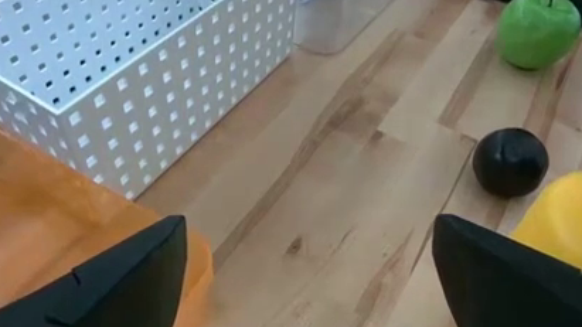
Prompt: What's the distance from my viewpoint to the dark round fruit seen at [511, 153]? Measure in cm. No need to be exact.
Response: Around 37 centimeters.

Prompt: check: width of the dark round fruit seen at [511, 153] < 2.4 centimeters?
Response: No.

